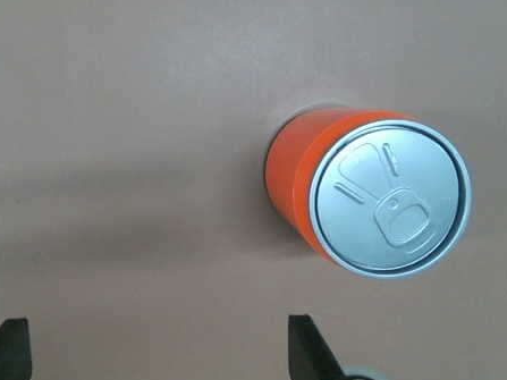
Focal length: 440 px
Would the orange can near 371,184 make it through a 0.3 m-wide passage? Yes
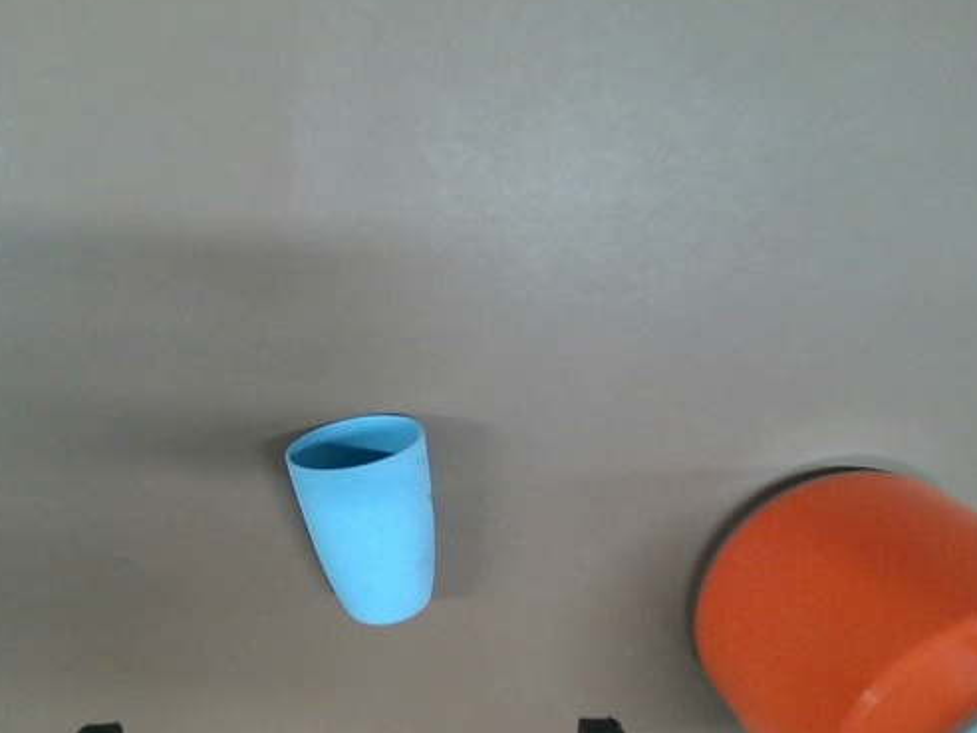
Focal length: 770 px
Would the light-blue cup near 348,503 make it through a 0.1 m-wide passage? Yes
